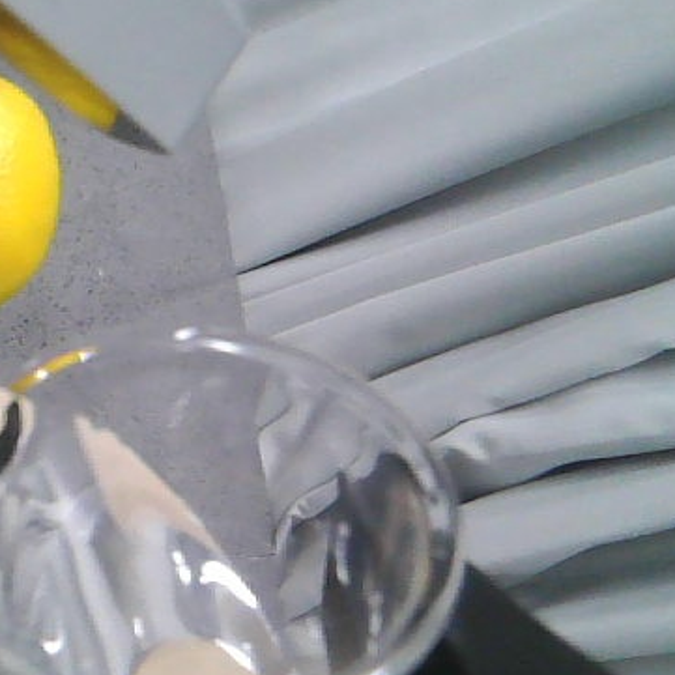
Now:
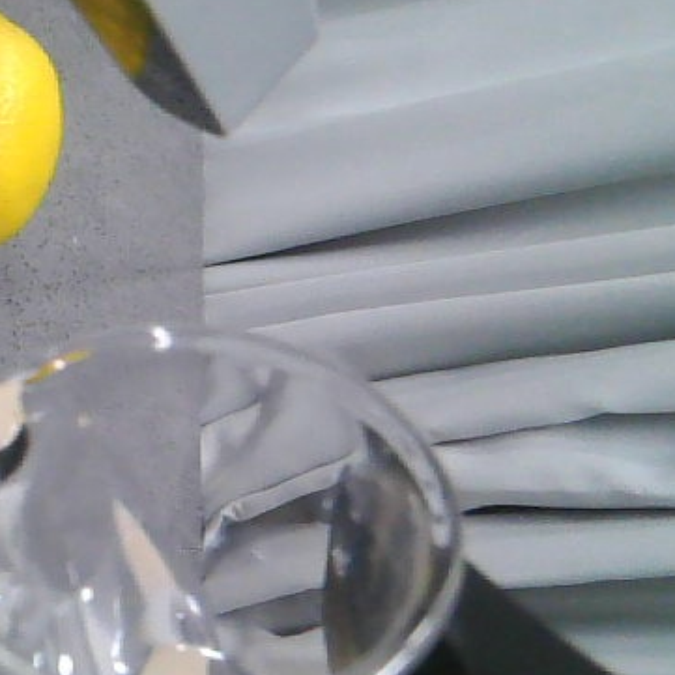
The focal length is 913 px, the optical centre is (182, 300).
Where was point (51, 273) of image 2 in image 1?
[82, 309]
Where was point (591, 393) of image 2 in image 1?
[648, 332]
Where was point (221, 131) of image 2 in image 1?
[164, 150]
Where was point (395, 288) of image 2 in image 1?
[429, 262]
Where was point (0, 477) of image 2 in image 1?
moved
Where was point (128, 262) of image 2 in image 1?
[157, 284]
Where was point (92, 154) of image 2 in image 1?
[103, 185]
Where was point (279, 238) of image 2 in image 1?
[305, 233]
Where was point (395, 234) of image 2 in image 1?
[421, 208]
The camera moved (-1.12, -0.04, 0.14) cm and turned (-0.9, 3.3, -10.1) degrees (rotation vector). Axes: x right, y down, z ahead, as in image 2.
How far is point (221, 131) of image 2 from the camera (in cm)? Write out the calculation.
In image 1: (164, 150)
Lens distortion: small
With the camera's turn undone = (164, 150) rotated by (0.9, -3.3, 10.1) degrees = (139, 130)
Shift in x = 139 - 221 = -82 px
Pixels from centre = 139 - 182 = -43 px
Depth = (focal length * move right - pixels from centre * move ahead) / shift = (913 * (-1.12) - (-43) * 0.14) / (-82) = (-1022.56 - (-6.02)) / (-82) = -1016.54 / (-82) = 12.4 cm
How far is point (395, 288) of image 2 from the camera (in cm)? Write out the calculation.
In image 1: (429, 262)
Lens distortion: small
With the camera's turn undone = (429, 262) rotated by (0.9, -3.3, 10.1) degrees = (378, 287)
Shift in x = 378 - 395 = -17 px
Pixels from centre = 378 - 182 = 196 px
Depth = (focal length * move right - pixels from centre * move ahead) / shift = (913 * (-1.12) - 196 * 0.14) / (-17) = (-1022.56 - 27.44) / (-17) = -1050 / (-17) = 61.8 cm
